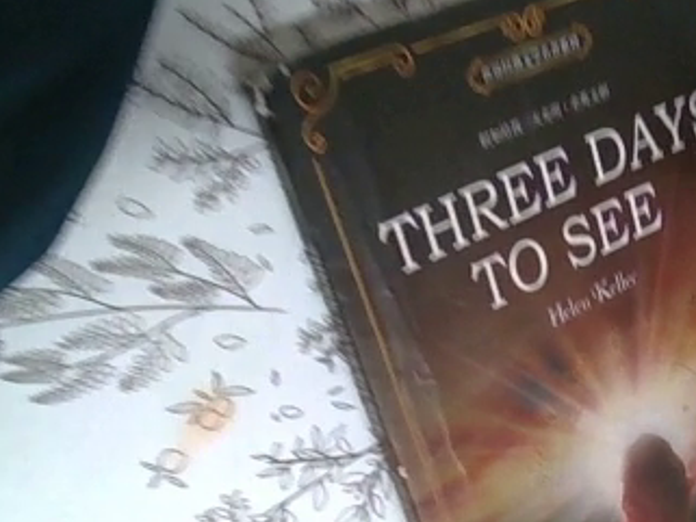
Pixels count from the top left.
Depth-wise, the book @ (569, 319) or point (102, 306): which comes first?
Point (102, 306) is the nearer one.
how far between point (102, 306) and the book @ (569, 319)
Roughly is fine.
Around 12 cm.
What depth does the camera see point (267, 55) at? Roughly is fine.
20 cm.
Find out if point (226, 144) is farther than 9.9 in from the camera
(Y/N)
N.
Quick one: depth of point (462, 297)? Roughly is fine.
It's roughly 21 cm from the lens.
